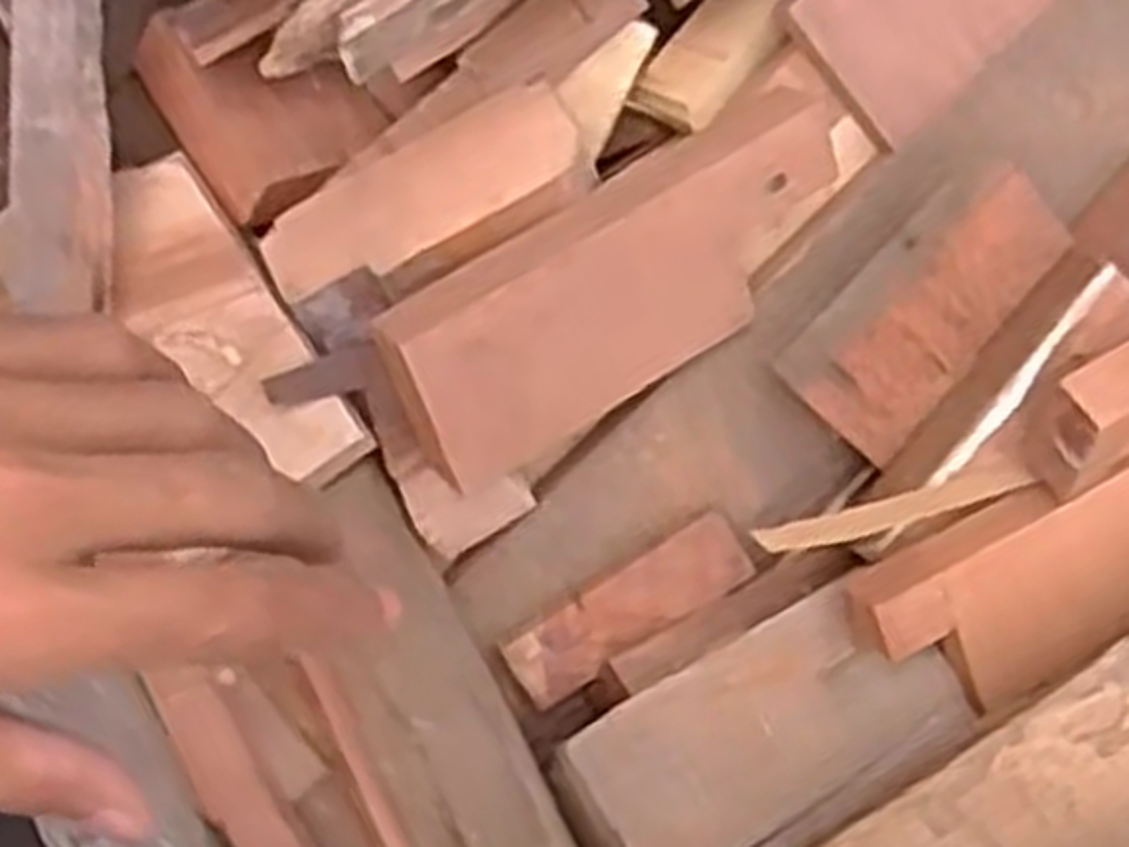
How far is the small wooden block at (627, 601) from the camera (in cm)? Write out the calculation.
Opposite edges: (516, 683), (742, 538)
Actual size ~ 11.5 cm
Size in pixels = sqrt((742 - 516)**2 + (683 - 538)**2) = 269 px
Focal length ~ 1570 px
Depth = focal length * actual size / size in pixels = 1570 * 11.5 / 269 = 67.1 cm
